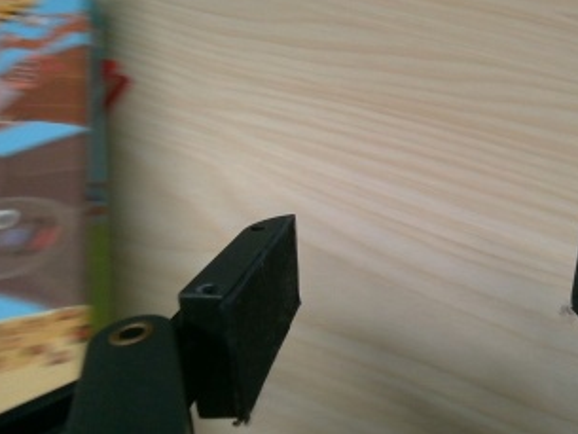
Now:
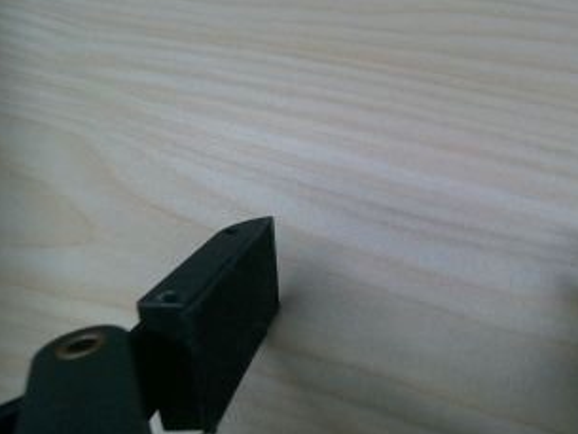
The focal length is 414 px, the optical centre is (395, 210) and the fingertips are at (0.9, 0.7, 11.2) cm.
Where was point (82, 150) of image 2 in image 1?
[216, 177]
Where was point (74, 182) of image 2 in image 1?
[212, 202]
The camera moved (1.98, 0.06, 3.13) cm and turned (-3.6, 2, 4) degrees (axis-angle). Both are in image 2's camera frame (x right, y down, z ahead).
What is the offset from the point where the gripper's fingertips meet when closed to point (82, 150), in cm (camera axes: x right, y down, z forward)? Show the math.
Match in image 1: (216, 177)
Lens distortion: small
With the camera's turn undone = (216, 177) rotated by (3.6, -2, -4) degrees = (195, 163)
Shift in x = 195 − 82 = 113 px
Pixels from centre = 195 − 395 = -200 px
Depth = (focal length × move right − pixels from centre × move ahead) / shift = (414 × 1.98 − (-200) × 3.13) / 113 = (819.72 − (-626)) / 113 = 1445.72 / 113 = 12.8 cm
Right of the camera = (x − centre x) × depth / focal length = (82 − 395) × 12.8 / 414 = -9.7 cm
Down from the camera = (y − centre y) × depth / focal length = (150 − 210) × 12.8 / 414 = -1.9 cm
From the fingertips = (right, down, depth) − fingertips = (-9.7, -1.9, 12.8) − (0.9, 0.7, 11.2) = (-10.6, -2.6, 1.6) cm
If I closed now, would that point be between the fingertips? no
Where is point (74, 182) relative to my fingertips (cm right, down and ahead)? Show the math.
Match in image 1: (212, 202)
Lens distortion: small
With the camera's turn undone = (212, 202) rotated by (3.6, -2, -4) degrees = (193, 189)
Shift in x = 193 − 74 = 119 px
Pixels from centre = 193 − 395 = -202 px
Depth = (focal length × move right − pixels from centre × move ahead) / shift = (414 × 1.98 − (-202) × 3.13) / 119 = (819.72 − (-632.26)) / 119 = 1451.98 / 119 = 12.2 cm
Right of the camera = (x − centre x) × depth / focal length = (74 − 395) × 12.2 / 414 = -9.5 cm
Down from the camera = (y − centre y) × depth / focal length = (182 − 210) × 12.2 / 414 = -0.8 cm
From the fingertips = (right, down, depth) − fingertips = (-9.5, -0.8, 12.2) − (0.9, 0.7, 11.2) = (-10.4, -1.5, 1.0) cm
If I closed now, would that point be between the fingertips? no
